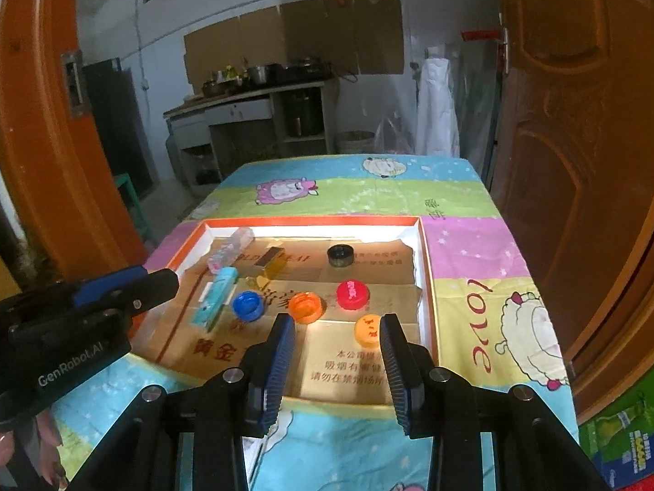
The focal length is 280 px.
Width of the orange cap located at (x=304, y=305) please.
0.035 metres
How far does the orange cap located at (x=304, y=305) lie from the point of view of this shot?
0.263 metres
